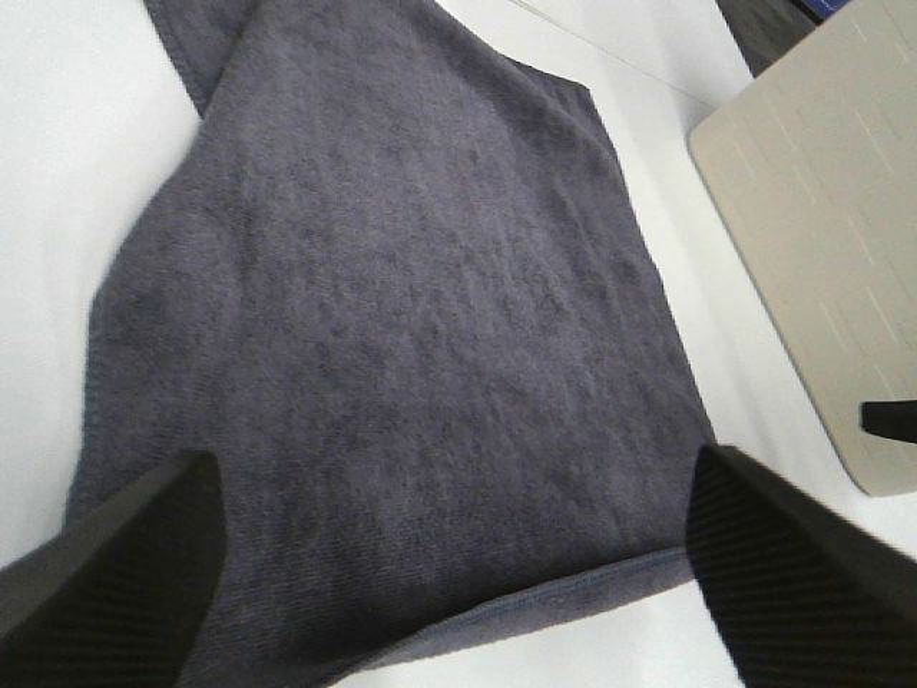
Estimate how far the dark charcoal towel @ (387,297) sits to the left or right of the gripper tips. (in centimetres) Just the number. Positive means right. -2.5
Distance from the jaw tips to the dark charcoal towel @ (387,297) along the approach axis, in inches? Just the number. 6.6
